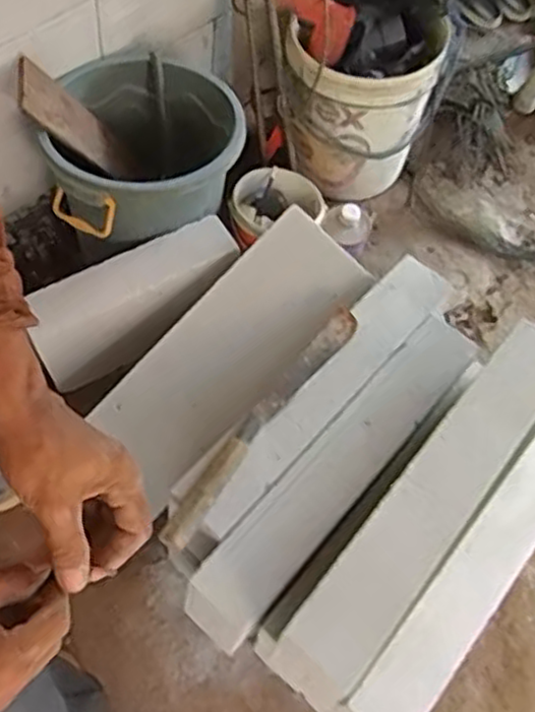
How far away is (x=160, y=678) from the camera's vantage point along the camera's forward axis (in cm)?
119.5

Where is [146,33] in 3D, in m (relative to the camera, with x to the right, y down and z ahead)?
(-0.245, -0.654, 1.456)

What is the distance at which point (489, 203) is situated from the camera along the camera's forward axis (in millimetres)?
1759

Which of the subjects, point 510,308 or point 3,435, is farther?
point 510,308

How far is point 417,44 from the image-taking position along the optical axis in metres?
1.444

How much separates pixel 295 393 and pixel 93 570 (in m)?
0.699

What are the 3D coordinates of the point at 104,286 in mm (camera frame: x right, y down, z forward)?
(-306, -130, 1348)

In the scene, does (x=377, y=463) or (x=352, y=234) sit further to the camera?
(x=352, y=234)

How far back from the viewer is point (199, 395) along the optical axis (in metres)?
1.209

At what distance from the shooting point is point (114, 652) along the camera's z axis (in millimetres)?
1198

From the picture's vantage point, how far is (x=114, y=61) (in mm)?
1410

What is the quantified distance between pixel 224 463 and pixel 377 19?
3.210 ft

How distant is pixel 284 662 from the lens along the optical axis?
3.123 ft

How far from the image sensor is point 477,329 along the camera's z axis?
5.253 ft

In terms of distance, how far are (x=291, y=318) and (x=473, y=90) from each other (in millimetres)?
832

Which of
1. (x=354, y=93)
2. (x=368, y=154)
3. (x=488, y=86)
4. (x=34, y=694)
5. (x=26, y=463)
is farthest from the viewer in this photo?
(x=488, y=86)

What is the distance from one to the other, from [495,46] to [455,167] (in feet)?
1.307

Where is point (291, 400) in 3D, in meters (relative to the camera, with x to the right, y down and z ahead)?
(0.035, 0.069, 1.144)

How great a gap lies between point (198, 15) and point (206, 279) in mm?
632

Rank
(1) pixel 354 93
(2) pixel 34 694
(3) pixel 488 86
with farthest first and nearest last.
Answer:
(3) pixel 488 86, (1) pixel 354 93, (2) pixel 34 694

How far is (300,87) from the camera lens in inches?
57.75

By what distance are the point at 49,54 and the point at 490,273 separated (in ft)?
3.360

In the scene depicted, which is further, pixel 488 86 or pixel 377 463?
pixel 488 86
